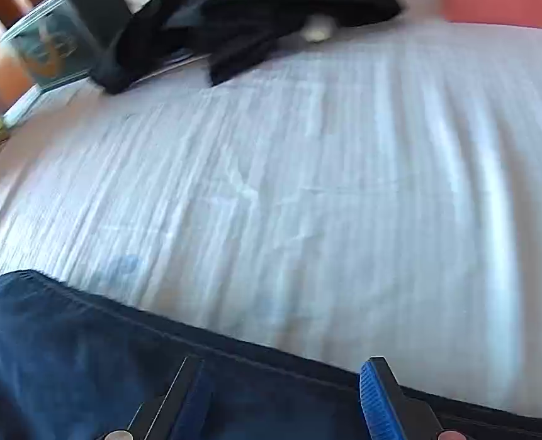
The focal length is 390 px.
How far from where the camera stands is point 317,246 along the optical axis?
265 millimetres

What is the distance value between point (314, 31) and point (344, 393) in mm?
385

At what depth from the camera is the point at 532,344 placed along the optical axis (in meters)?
0.17

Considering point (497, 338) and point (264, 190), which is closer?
point (497, 338)

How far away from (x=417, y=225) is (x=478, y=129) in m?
0.11

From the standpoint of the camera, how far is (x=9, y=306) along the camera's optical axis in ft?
0.89

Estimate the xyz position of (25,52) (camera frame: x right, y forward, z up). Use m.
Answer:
(-0.468, 0.598, 0.339)

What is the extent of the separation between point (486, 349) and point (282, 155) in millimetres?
221

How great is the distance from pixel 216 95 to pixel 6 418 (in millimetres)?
380

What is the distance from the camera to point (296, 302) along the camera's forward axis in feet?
0.81

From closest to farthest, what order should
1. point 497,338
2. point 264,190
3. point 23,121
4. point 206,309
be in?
1. point 497,338
2. point 206,309
3. point 264,190
4. point 23,121

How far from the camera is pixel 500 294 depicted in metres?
0.20

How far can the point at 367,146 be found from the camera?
30.5 centimetres

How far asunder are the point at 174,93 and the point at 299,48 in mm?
163

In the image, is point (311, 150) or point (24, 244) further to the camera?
point (24, 244)

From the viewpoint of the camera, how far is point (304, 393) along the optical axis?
0.595 ft

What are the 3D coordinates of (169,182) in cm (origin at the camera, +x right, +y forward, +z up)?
(-9.6, 36.4, 3.7)

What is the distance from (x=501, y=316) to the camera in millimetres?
191

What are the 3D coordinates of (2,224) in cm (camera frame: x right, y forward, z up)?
(-38.2, 46.4, 0.6)

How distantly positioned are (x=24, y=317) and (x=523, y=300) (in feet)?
1.15

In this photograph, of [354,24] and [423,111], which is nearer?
[423,111]

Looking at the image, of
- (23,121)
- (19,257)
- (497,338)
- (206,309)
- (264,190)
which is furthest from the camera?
(23,121)

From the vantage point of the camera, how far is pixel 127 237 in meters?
0.34
